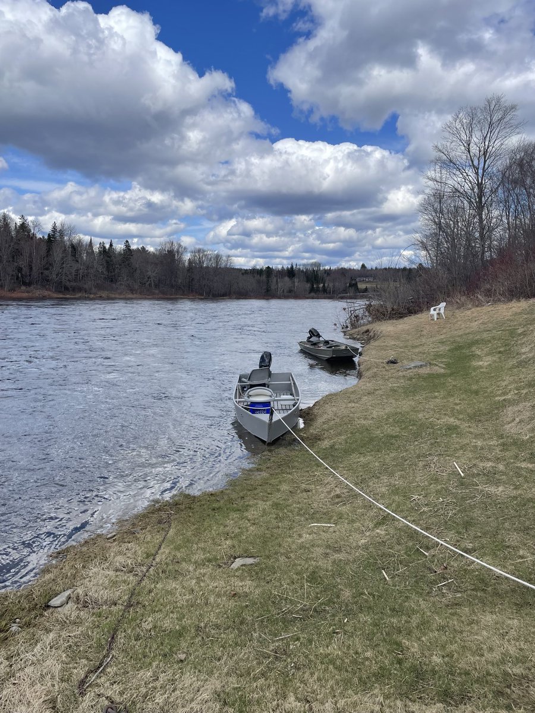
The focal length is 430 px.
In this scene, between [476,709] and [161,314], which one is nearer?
[476,709]

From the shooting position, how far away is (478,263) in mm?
33781

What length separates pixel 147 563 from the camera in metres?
5.26

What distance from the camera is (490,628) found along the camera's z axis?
12.0ft

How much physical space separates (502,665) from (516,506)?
2.79m

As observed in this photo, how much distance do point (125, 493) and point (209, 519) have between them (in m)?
2.39

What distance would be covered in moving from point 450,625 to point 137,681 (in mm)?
2665

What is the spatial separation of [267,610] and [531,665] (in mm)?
2220

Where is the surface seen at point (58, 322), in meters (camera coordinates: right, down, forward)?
(-19.23, -3.15, 39.56)

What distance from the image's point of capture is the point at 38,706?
321cm

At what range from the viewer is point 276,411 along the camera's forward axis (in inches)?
454

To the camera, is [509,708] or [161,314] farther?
[161,314]

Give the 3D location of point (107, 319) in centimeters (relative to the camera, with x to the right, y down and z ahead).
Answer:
(-1627, -373, 4381)

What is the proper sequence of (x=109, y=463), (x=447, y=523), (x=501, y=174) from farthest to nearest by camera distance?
(x=501, y=174) > (x=109, y=463) > (x=447, y=523)

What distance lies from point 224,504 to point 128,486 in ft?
7.91

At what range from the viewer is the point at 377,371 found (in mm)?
16188

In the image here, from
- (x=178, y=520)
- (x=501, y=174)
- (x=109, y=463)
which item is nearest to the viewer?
(x=178, y=520)

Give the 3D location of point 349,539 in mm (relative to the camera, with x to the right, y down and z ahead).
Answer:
(1045, 2328, 5457)

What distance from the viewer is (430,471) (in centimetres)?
717

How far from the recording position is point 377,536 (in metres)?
5.45

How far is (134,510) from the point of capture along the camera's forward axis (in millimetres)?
7379

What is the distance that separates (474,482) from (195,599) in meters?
4.42

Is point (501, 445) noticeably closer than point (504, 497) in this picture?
No
